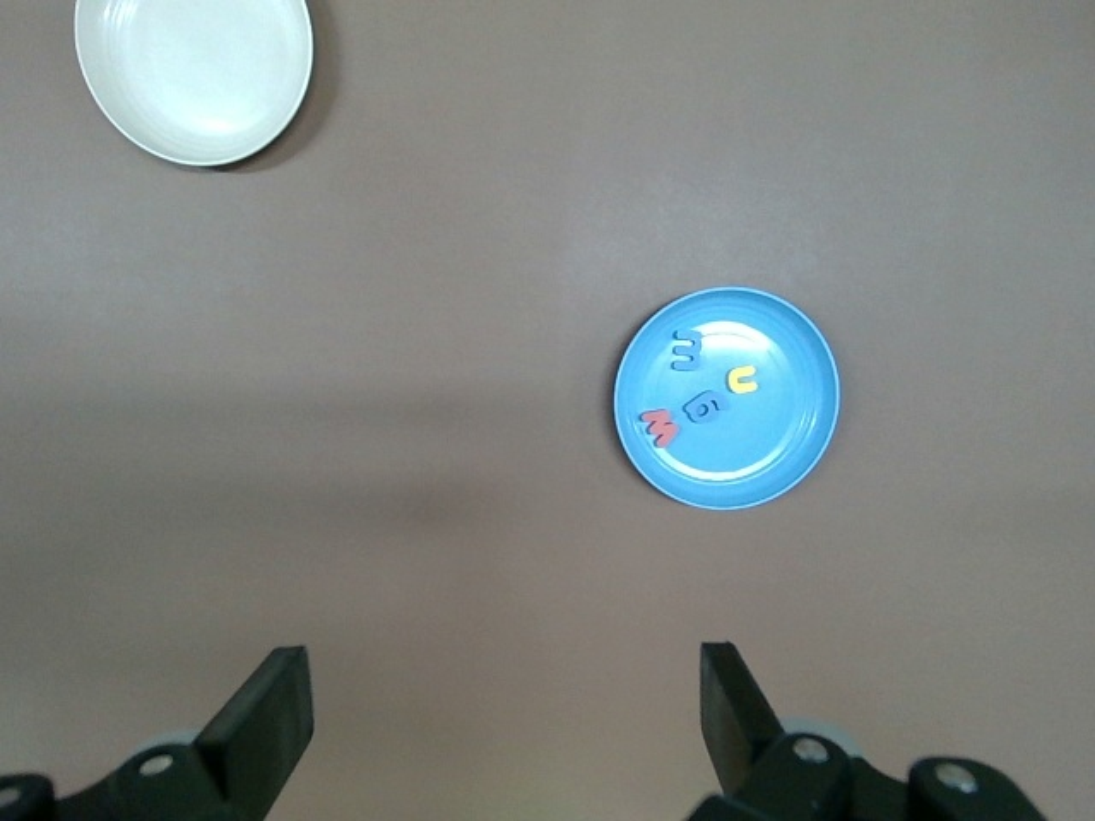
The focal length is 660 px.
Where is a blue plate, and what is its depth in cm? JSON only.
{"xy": [728, 383], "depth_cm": 59.8}
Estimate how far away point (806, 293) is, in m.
0.59
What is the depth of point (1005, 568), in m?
0.62
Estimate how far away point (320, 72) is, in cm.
57.1
